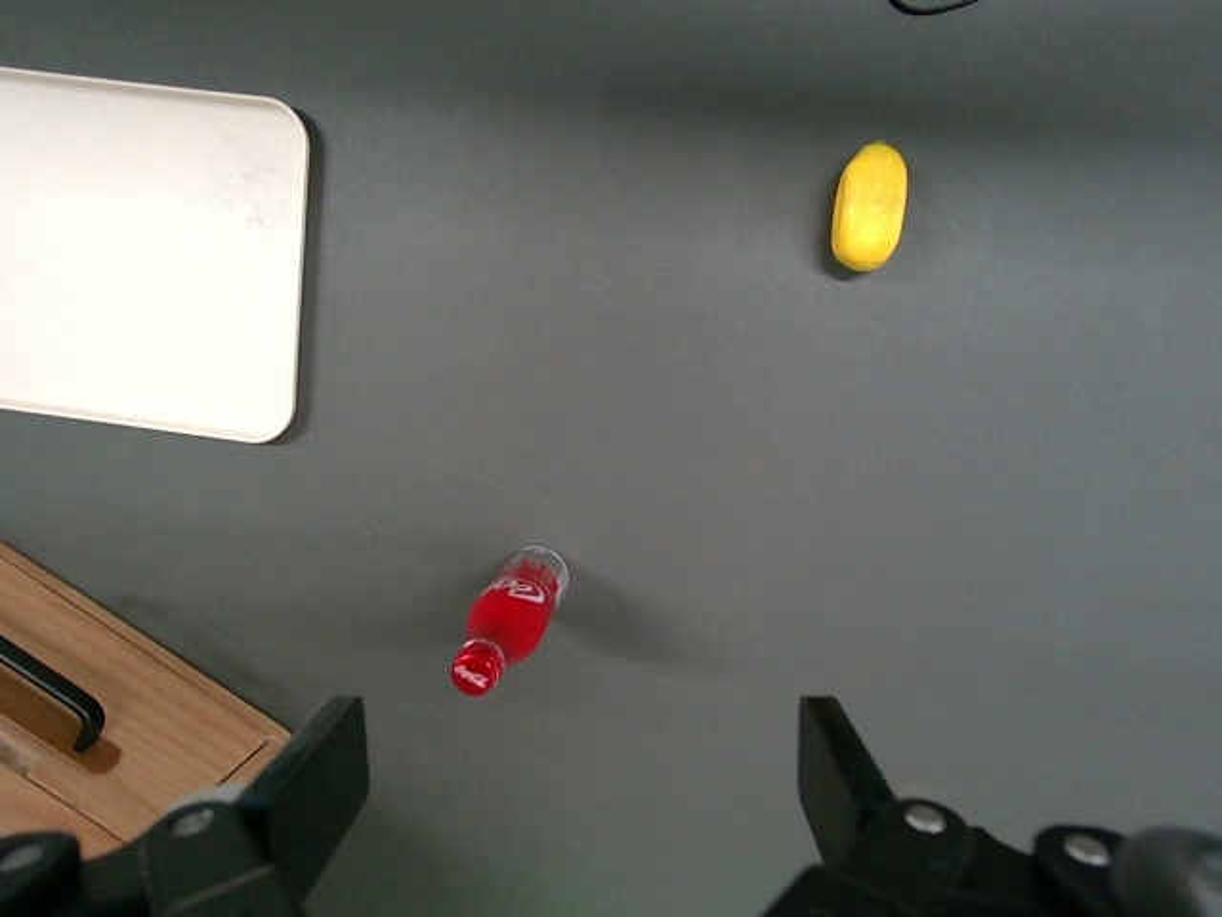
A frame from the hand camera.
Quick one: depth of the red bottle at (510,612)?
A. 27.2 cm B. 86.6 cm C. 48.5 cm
C
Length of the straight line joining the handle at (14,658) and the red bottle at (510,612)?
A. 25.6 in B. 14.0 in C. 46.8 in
B
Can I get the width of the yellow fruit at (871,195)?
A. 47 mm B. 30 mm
A
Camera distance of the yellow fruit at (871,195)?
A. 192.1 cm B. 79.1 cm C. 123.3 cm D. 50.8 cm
D
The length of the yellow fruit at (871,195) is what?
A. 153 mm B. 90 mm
B
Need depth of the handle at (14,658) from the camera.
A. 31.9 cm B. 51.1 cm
B
